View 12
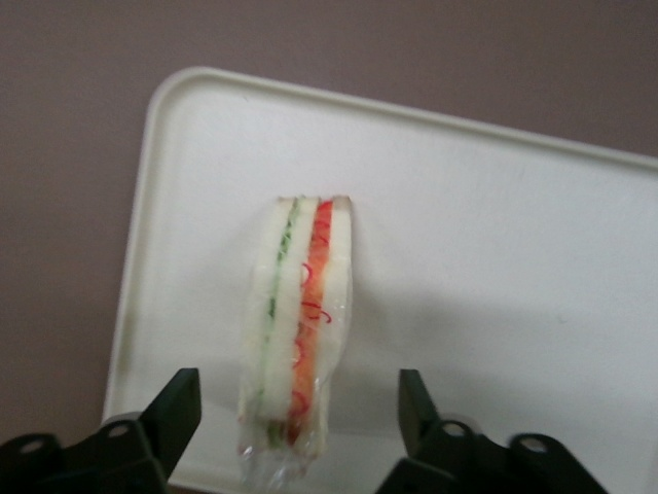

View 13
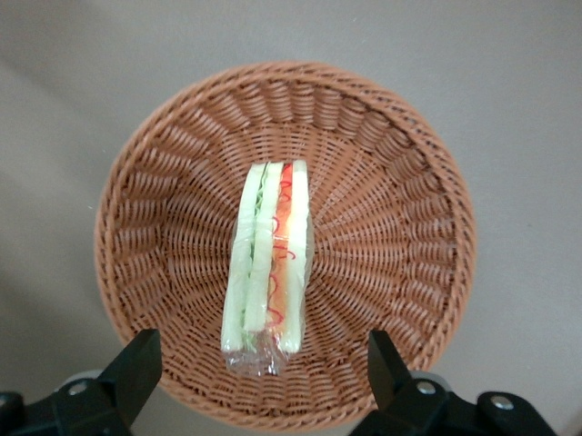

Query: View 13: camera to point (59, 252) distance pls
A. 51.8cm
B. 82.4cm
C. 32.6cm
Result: C
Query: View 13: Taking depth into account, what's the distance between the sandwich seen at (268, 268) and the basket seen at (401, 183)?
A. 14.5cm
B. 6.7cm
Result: A
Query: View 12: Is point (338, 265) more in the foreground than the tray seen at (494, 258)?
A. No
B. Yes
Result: B
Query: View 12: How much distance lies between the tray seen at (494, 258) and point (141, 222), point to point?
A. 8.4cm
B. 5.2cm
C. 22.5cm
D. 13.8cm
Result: C
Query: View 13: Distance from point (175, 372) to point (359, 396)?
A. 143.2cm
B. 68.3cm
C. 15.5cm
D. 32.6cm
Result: C
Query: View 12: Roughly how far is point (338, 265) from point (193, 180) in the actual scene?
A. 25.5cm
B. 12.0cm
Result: B
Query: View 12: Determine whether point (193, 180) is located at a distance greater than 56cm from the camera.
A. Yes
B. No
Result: B
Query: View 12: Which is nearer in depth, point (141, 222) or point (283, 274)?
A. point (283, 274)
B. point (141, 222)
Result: A
